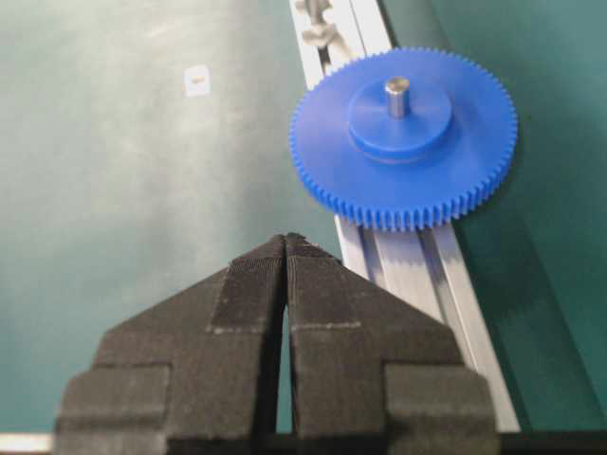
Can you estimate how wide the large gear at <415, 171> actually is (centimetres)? 11.5 centimetres
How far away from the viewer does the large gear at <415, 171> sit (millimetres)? 309 millimetres
